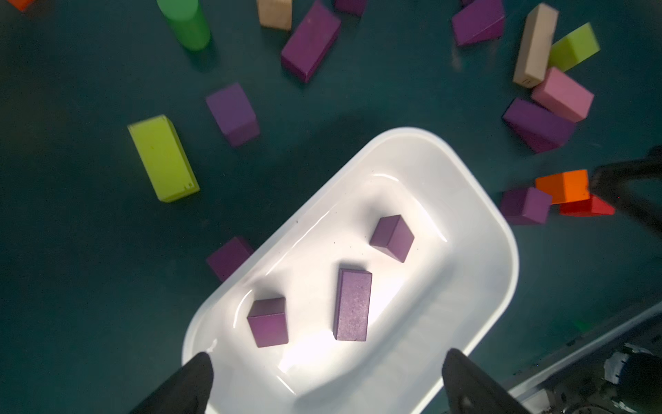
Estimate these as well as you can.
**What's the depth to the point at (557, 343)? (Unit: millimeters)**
273 millimeters

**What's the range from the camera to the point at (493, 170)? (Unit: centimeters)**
26.0 centimeters

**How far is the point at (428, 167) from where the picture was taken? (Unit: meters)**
0.196 meters

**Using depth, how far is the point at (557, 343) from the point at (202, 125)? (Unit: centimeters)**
44.6 centimeters

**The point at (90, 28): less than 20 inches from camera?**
yes

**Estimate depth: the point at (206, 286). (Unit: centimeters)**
21.0 centimeters

